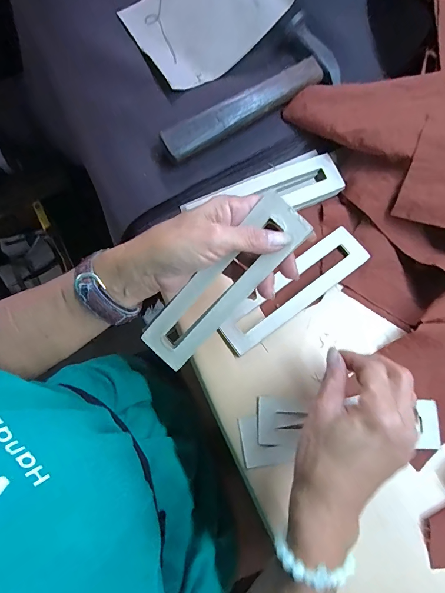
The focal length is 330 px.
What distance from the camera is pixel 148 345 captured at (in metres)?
0.275

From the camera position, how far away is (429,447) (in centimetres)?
28.7

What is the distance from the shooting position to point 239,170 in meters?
0.343

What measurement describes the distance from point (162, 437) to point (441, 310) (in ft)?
1.018

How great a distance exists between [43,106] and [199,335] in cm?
60.7

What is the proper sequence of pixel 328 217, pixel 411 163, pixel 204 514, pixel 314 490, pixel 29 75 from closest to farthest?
pixel 314 490, pixel 411 163, pixel 328 217, pixel 204 514, pixel 29 75

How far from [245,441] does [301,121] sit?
0.314 metres

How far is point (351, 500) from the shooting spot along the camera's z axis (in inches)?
8.14

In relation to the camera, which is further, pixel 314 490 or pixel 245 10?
pixel 245 10

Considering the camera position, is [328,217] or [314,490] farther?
[328,217]

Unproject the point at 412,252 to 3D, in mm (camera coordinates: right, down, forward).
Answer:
(176, -41, 306)

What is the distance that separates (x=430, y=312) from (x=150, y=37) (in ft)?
1.327

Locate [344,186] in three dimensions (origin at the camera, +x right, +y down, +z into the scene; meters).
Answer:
(0.123, -0.111, 0.334)

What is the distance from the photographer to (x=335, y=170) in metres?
0.337

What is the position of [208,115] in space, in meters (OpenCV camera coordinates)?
(-0.014, -0.176, 0.320)

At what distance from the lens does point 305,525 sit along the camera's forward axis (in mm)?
205

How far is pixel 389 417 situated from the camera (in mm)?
202

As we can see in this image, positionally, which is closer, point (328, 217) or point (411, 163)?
point (411, 163)

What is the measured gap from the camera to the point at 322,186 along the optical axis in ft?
1.096

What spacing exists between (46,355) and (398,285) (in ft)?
1.062

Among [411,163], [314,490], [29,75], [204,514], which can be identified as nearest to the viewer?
[314,490]

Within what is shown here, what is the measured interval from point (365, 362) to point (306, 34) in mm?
326

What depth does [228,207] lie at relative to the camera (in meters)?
0.232
